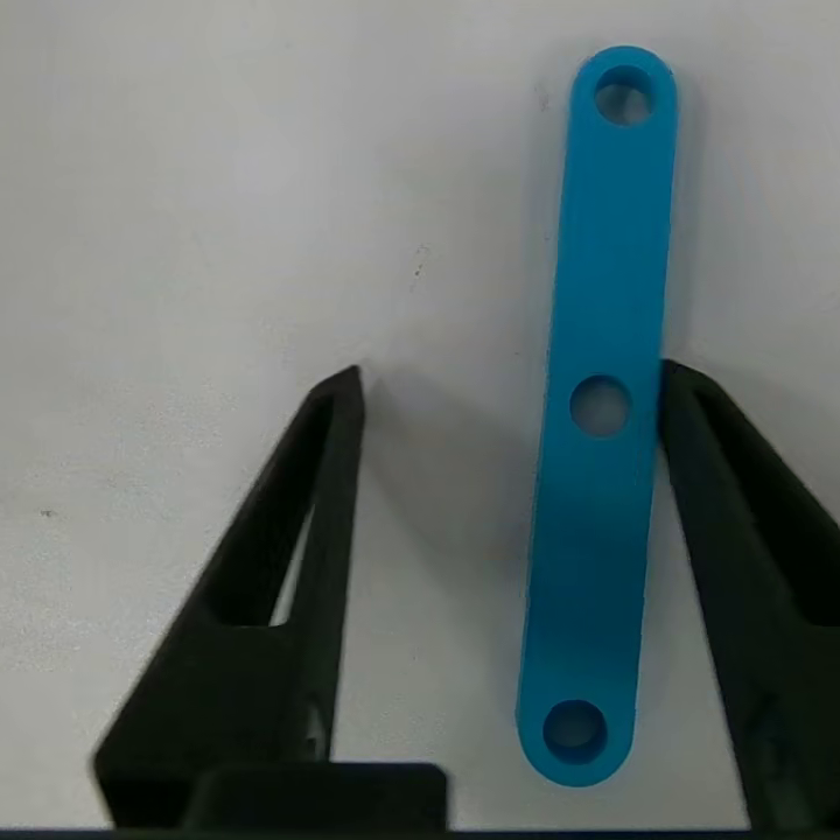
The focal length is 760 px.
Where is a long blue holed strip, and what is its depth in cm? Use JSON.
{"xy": [593, 494], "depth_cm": 12.0}
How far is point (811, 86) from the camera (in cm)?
13.1
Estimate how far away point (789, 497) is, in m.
0.104
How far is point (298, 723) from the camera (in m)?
0.083
